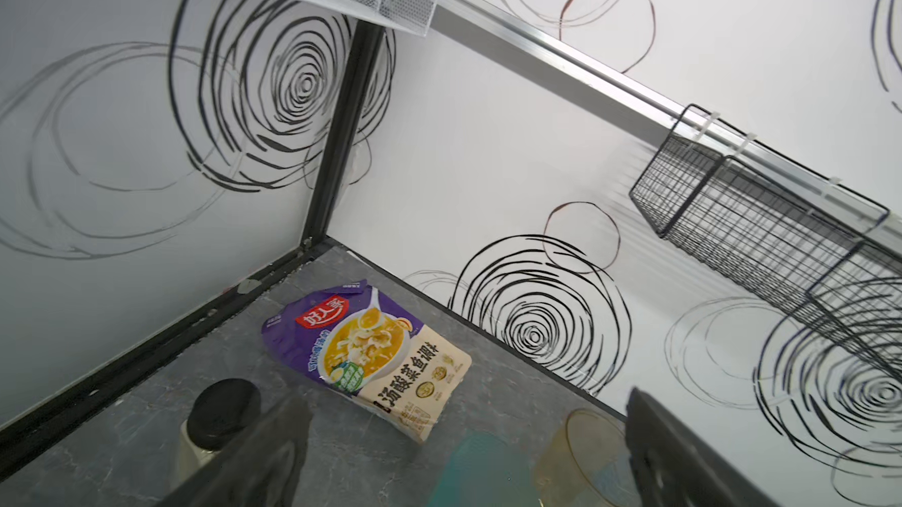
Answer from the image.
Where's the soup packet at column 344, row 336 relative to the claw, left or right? I'm going with left.
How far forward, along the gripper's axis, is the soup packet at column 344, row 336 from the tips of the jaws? Estimated 10.1 in.
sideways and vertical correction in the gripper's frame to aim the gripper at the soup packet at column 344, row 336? It's 6.2 in left and 9.6 in down.
